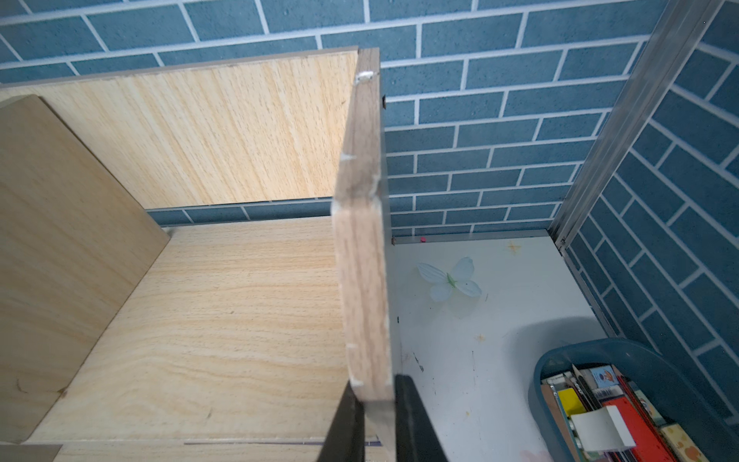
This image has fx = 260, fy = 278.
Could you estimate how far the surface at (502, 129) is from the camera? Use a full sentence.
From the lens, the surface at (502, 129) is about 16.1in away.
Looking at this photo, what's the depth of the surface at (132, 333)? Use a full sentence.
From where the picture was taken, the surface at (132, 333) is about 7.0in away.
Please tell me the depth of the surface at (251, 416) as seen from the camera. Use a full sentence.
The distance between the lens and the surface at (251, 416) is 5.6in.
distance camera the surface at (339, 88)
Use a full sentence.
The distance from the camera to the surface at (339, 88) is 5.8in.
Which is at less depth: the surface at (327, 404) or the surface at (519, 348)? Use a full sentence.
Of the surface at (519, 348) and the surface at (327, 404), the one nearer the lens is the surface at (327, 404).
